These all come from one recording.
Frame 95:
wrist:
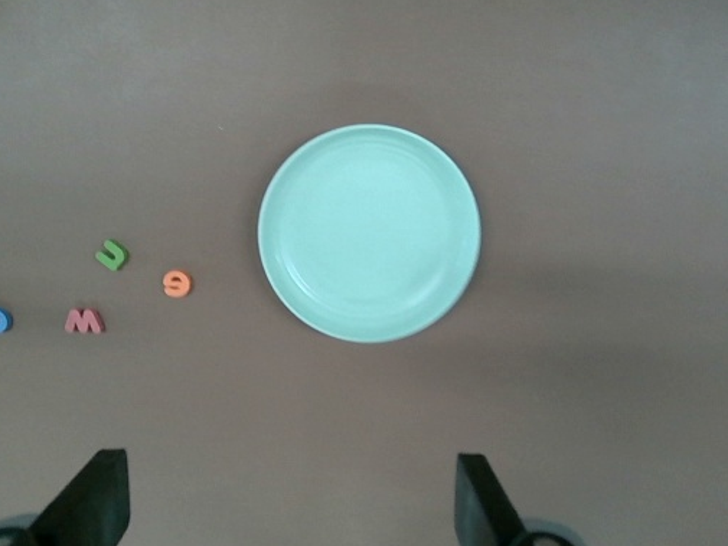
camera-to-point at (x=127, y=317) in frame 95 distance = 544 millimetres
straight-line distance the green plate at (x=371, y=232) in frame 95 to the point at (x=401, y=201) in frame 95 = 40 millimetres
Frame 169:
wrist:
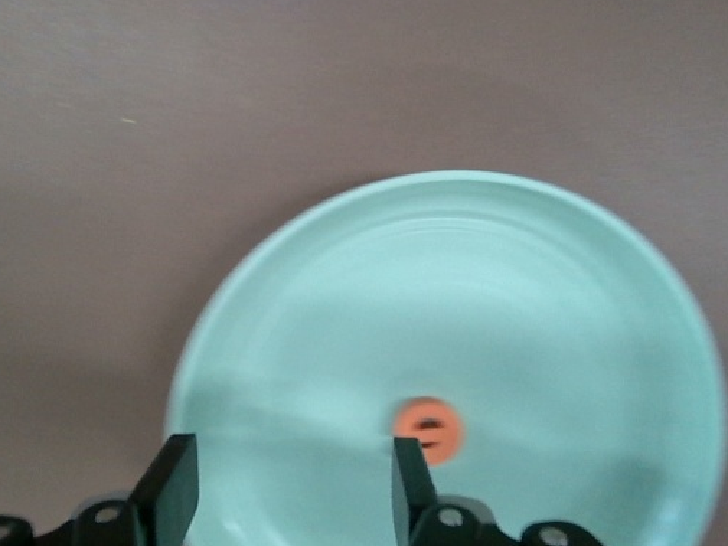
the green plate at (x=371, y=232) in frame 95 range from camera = 522 millimetres
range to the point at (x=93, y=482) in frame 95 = 124 millimetres
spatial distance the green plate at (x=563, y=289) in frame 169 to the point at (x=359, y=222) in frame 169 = 81 millimetres
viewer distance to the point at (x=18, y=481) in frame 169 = 215 millimetres
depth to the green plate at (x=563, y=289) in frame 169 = 213 millimetres
